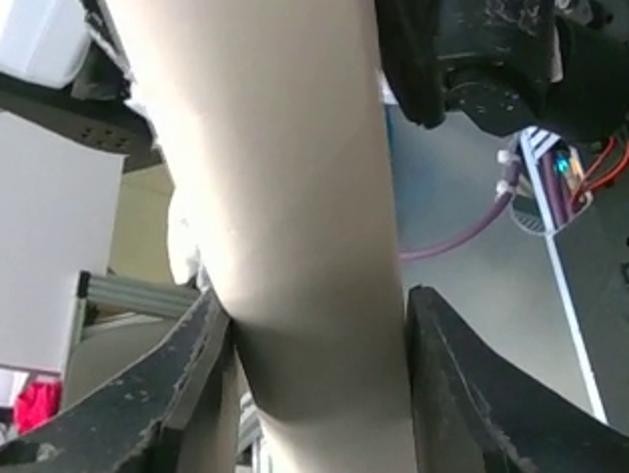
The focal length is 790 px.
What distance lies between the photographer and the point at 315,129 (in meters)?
0.110

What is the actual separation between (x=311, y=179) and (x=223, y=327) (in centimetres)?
2.6

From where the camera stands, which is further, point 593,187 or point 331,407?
point 593,187

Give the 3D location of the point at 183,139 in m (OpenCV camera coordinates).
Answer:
(-0.018, -0.014, 0.111)

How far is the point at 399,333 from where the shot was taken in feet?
0.431

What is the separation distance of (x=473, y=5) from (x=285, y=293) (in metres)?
0.290

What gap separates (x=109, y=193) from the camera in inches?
99.79

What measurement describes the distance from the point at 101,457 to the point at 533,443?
3.9 cm

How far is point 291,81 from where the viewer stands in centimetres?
10.6

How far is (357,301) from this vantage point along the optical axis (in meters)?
0.126

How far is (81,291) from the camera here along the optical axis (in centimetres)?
231.9

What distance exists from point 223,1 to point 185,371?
0.047 m

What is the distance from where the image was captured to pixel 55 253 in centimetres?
234.6

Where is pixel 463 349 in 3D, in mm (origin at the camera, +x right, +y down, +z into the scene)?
(20, 15, 105)

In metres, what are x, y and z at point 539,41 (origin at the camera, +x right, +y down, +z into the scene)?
(0.110, -0.095, 0.374)

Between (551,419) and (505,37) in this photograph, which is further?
(505,37)

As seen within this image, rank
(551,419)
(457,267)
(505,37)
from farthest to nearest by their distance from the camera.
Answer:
(457,267), (505,37), (551,419)

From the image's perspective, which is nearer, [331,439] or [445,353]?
[445,353]

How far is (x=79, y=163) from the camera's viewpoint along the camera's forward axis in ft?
8.253

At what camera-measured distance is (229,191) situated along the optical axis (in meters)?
0.114

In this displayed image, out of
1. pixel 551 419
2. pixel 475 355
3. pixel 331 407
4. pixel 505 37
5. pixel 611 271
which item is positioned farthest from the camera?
pixel 611 271

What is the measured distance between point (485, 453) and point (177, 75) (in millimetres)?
63
